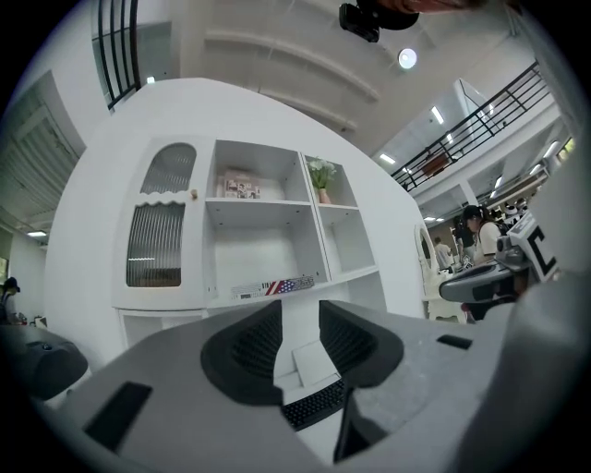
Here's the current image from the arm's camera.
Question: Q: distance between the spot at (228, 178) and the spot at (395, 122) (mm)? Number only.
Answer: 5521

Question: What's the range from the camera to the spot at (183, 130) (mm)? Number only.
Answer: 657

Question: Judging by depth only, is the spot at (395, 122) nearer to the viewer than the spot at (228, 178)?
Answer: No

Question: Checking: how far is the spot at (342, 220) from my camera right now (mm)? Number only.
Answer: 771

